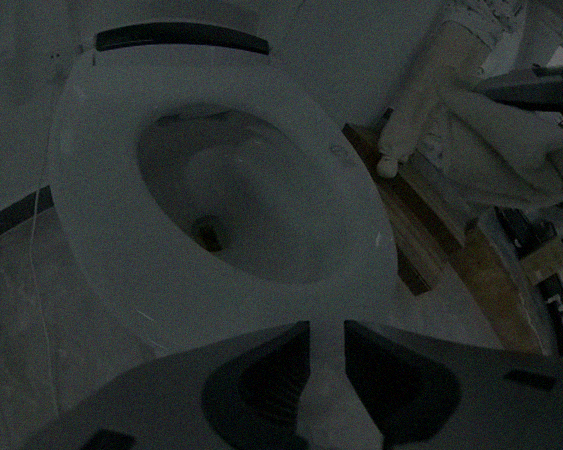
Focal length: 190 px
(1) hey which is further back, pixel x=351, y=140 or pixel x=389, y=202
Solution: Pixel x=351, y=140 is the farther one.
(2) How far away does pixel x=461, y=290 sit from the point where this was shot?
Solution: Around 78.5cm.
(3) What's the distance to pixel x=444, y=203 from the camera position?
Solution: The camera is 88.6cm from pixel x=444, y=203.
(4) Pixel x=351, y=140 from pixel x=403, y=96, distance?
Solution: approx 41.1cm
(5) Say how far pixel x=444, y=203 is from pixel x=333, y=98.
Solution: Just about 91.0cm.
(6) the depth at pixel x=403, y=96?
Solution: Approximately 70.9cm.
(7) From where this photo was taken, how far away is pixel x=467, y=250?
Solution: I'd say 77.2cm.
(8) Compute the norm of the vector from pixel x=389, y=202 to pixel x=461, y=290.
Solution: The distance is about 76.5cm.
